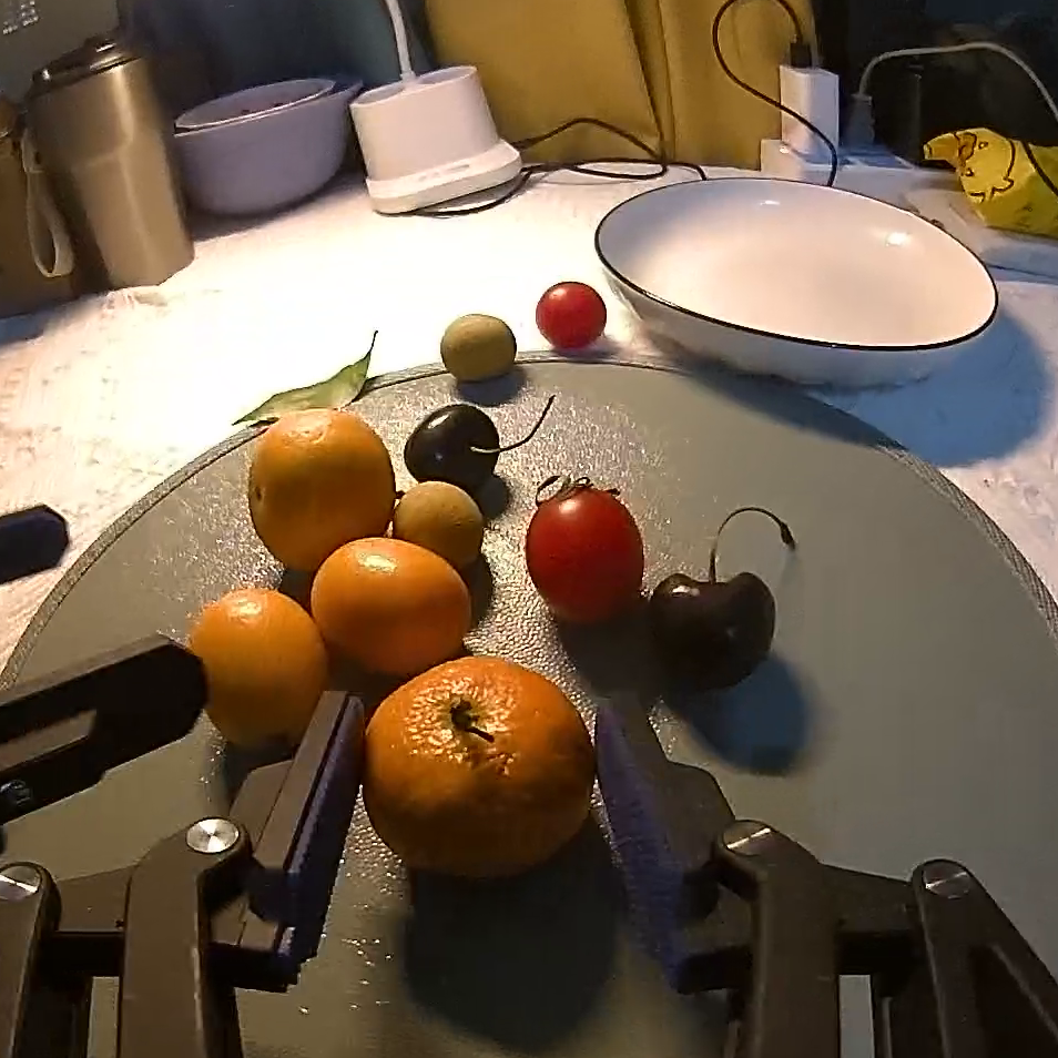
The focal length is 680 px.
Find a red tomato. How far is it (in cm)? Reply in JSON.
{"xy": [585, 550], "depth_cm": 15.2}
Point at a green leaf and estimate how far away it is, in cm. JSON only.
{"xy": [322, 386], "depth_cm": 26.1}
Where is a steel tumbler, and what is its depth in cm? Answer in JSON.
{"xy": [111, 170], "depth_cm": 31.9}
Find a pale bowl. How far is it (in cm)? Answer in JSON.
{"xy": [255, 142], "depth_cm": 37.5}
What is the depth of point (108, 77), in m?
0.278
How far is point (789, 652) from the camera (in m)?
0.151
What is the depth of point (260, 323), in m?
0.315
